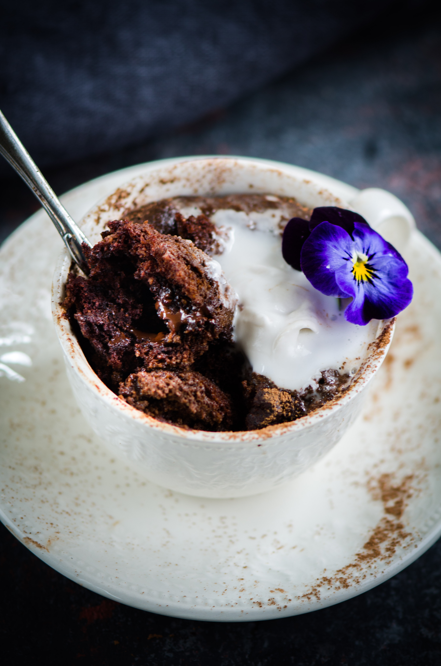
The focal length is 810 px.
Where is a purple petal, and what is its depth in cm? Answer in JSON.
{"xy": [377, 290], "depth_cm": 21.7}
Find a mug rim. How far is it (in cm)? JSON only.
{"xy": [206, 435], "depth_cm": 19.2}
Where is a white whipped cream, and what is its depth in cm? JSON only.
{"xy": [283, 308], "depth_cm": 21.4}
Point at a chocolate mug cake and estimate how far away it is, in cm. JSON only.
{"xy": [212, 316], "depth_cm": 20.7}
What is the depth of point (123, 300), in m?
0.213
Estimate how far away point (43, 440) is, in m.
0.231
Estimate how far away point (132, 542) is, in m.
0.214
